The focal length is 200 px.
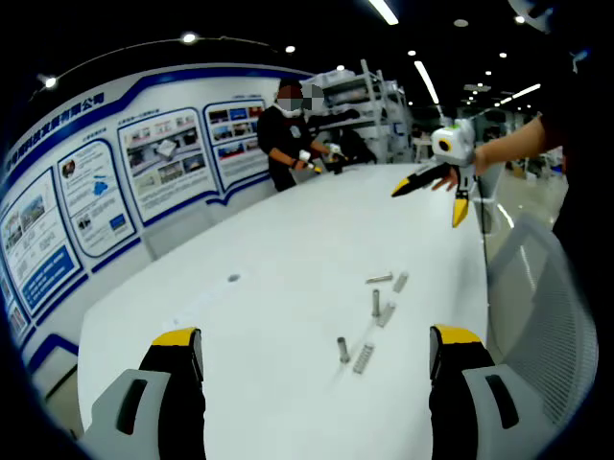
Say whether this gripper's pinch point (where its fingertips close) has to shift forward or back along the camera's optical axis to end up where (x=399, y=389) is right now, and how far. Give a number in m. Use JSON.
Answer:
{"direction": "forward", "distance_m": 0.080}

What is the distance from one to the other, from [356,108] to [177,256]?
98.94 inches

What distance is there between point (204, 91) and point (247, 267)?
7.748 ft

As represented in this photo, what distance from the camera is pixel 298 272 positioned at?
19.69 inches

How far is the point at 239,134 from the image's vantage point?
7.260ft

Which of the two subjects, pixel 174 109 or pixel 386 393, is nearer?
pixel 386 393

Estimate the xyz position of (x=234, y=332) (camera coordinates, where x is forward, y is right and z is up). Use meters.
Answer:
(0.353, -0.156, -0.195)

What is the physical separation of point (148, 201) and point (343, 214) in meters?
1.890

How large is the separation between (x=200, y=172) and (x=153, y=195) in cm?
59.6

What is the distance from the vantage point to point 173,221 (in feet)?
2.880

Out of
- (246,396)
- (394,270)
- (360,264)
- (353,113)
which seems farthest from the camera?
(353,113)

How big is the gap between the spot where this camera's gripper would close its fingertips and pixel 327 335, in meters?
0.229

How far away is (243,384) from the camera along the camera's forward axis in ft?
0.798

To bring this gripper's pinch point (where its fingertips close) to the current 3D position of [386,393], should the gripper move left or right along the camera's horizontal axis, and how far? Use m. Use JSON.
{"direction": "right", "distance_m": 0.095}

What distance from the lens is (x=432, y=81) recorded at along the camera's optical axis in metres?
3.530

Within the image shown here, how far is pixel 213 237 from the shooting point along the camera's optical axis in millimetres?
876

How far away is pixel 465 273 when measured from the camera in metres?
0.344

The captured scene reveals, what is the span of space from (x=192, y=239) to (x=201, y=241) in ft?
0.456

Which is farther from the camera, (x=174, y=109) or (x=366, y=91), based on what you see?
(x=366, y=91)

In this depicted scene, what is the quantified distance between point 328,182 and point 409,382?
1.291 metres

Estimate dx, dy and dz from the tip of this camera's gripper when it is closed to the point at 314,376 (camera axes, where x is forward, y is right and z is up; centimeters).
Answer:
(13.2, -0.1, -15.0)

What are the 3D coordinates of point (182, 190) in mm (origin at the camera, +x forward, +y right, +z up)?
(1790, -1365, 469)

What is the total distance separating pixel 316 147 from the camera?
1.583 m

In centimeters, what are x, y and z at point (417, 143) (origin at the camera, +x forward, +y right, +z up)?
(402.9, 250.5, 218.2)

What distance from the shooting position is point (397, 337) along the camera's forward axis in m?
0.275

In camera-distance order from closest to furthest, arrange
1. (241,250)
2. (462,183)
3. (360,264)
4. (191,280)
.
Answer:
(462,183) → (360,264) → (191,280) → (241,250)

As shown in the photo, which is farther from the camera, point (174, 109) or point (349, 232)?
point (174, 109)
